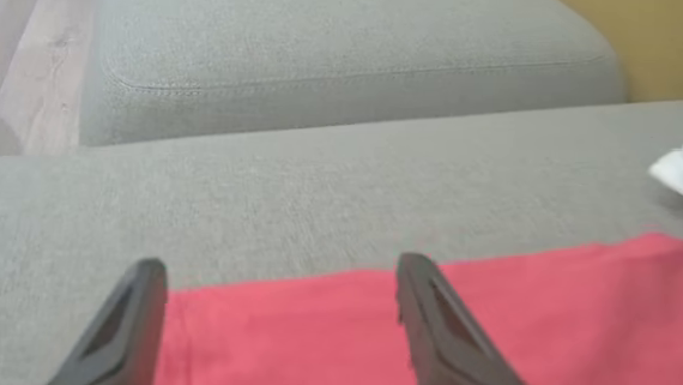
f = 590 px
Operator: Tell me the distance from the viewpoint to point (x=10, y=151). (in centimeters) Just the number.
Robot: 98.0
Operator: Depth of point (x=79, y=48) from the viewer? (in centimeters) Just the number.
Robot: 135.0
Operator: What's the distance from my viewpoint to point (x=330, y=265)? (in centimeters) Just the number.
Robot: 26.9
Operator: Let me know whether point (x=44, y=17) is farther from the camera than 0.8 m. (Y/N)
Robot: Y
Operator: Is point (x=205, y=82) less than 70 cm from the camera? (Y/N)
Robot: Y
